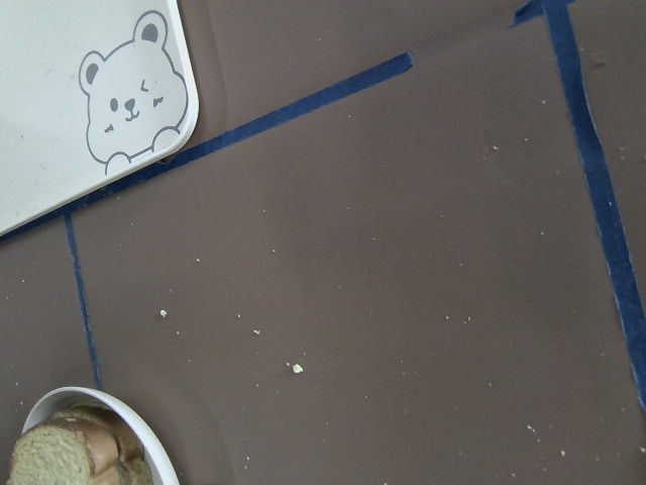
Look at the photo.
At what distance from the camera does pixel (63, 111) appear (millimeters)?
It's roughly 404 millimeters from the lens.
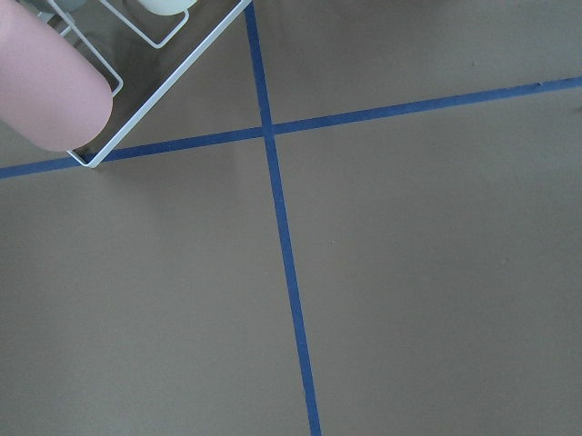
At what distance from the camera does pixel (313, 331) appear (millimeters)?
It's roughly 403 millimeters from the lens.
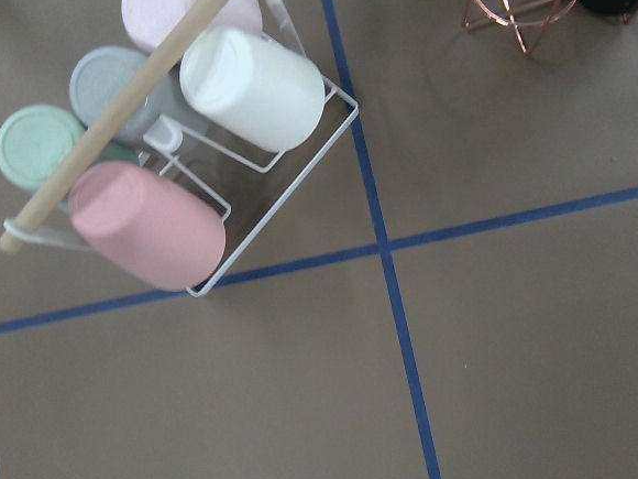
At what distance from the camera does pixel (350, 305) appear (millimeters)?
It's roughly 446 millimeters from the lens.
